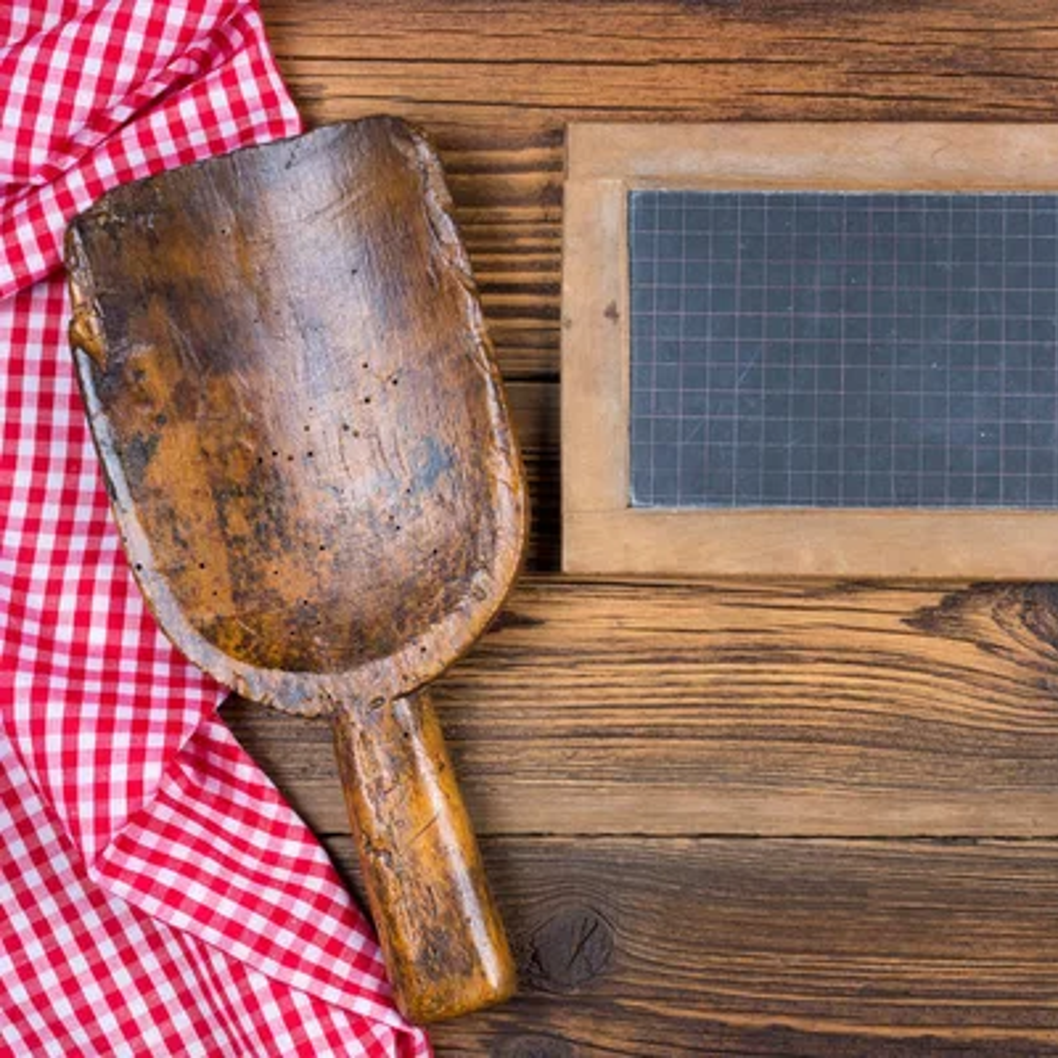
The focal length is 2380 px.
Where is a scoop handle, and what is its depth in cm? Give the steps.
Location: (421, 860)
Endpoints: (376, 704), (461, 1011)
Size in pixels = √((461 − 376)² + (1011 − 704)²) = 319 px
True size ≈ 11.3 cm
Distance from the camera = focal length × true size / size in pixels = 2380 × 11.3 / 319 = 84.3 cm
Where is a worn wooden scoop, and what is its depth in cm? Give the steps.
Location: (321, 477)
Endpoints: (234, 160), (456, 1009)
Size in pixels = √((456 − 234)² + (1009 − 160)²) = 878 px
True size ≈ 31.4 cm
Distance from the camera = focal length × true size / size in pixels = 2380 × 31.4 / 878 = 85.1 cm
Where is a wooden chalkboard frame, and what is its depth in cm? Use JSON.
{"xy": [911, 532], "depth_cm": 86.7}
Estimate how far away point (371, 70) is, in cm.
89.4
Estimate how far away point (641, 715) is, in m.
0.885
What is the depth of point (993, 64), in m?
0.890
